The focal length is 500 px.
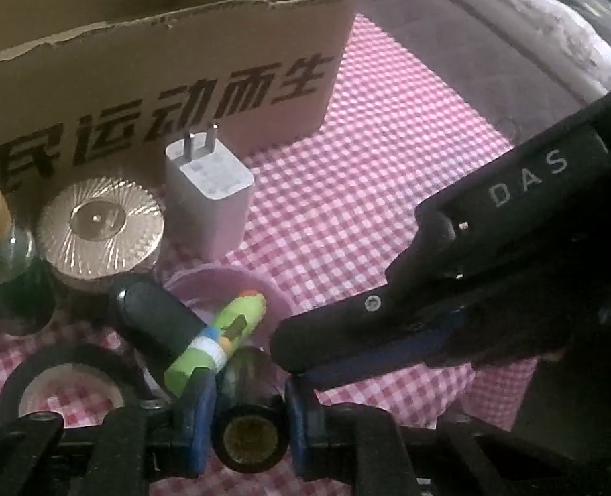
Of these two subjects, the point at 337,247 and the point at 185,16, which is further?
the point at 337,247

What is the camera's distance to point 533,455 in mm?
79

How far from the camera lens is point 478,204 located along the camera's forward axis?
105mm

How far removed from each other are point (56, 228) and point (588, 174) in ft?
0.63

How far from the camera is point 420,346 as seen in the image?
14.0 cm

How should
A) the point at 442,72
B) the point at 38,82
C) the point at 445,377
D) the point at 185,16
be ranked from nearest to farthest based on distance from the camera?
the point at 38,82 → the point at 185,16 → the point at 445,377 → the point at 442,72

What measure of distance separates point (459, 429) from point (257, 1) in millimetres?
201

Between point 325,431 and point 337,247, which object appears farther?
point 337,247

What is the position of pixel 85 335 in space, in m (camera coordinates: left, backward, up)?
(0.101, -0.214, -0.040)

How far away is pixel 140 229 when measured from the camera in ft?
0.68

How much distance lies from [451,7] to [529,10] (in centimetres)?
12.5

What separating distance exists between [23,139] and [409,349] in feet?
0.57

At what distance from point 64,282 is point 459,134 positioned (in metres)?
0.31

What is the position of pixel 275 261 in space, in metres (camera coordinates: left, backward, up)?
(0.015, -0.265, -0.007)

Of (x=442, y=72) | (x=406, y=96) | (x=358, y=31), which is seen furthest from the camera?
(x=442, y=72)

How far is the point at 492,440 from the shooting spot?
86mm

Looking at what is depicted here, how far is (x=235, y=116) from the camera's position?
0.27 m

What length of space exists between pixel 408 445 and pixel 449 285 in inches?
1.61

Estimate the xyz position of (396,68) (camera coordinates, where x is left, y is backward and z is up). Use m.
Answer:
(-0.082, -0.420, 0.157)

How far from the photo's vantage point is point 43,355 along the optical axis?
0.19m

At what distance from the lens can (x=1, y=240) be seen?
6.39 inches

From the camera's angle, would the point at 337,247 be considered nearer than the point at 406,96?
Yes

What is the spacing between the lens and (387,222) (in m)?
0.30
